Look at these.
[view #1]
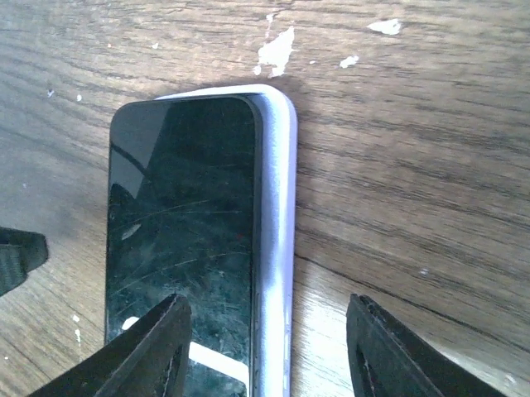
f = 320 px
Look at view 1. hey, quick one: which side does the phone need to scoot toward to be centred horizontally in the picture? right
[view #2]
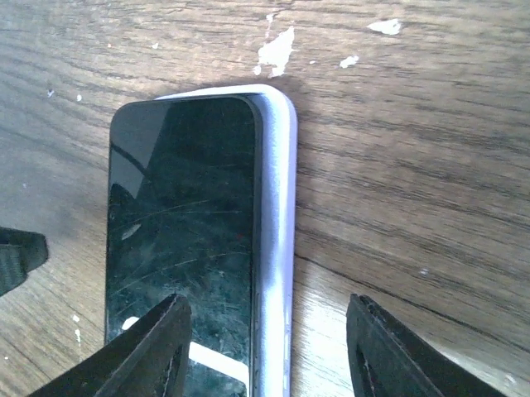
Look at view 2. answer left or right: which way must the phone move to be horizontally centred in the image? right
